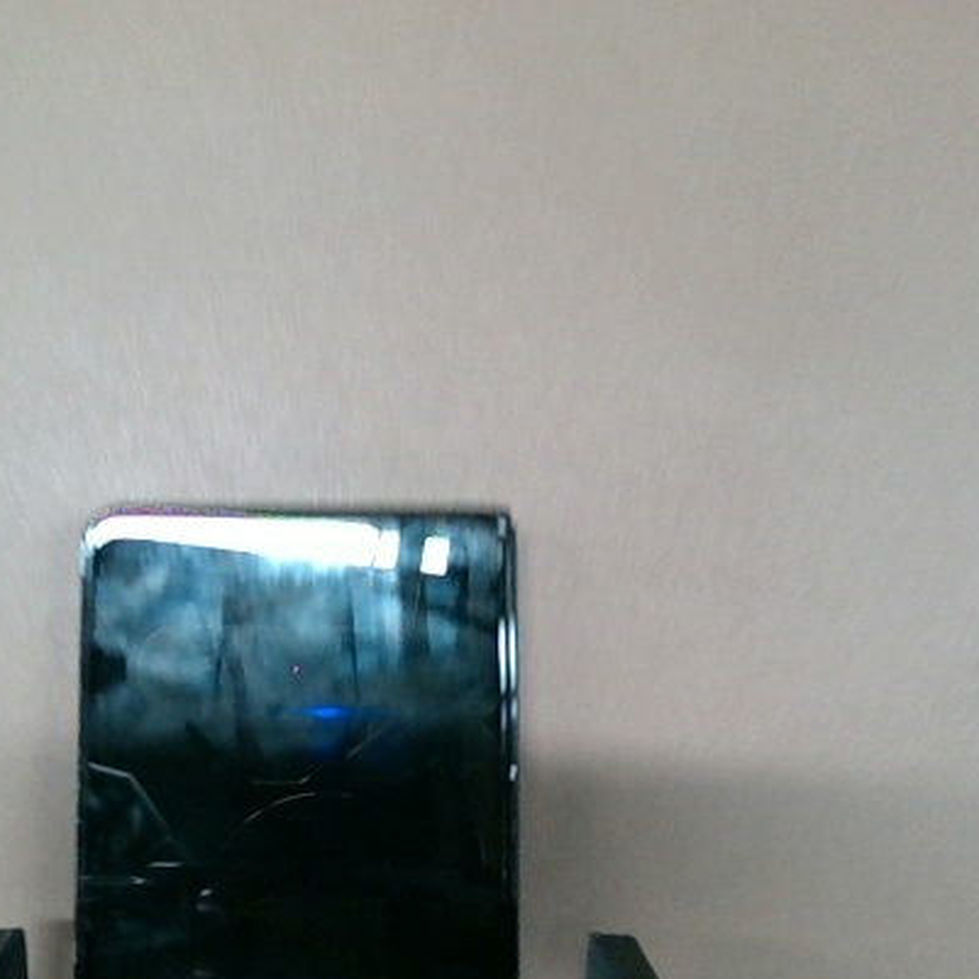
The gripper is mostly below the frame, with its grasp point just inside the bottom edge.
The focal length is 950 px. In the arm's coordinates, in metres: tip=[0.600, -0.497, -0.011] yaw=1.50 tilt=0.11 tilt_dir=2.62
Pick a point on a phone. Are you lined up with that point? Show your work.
Phone: pixel (299, 909)
Spot straight below the gripper: (309, 954)
Offset right in the image: about -0.002 m
Offset up in the image: about 0.012 m
Image right, in the arm's axes = (cos(yaw), sin(yaw)) = (cos(1.50), sin(1.50)) = (0.071, 0.997)
Image up, in the arm's axes = (-sin(yaw), cos(yaw)) = (-0.997, 0.071)
Move = offset right * image right + offset up * image up = -0.002 * (0.071, 0.997) + 0.012 * (-0.997, 0.071) = (-0.012, -0.001) m
Target = tip + move = (0.600, -0.497) + (-0.012, -0.001) = (0.588, -0.498) m
Length of the move = sqrt((-0.012)^2 + (-0.001)^2) = 0.012 m
Lined up (within 0.02 m)? 0.012 < 0.02, so yes
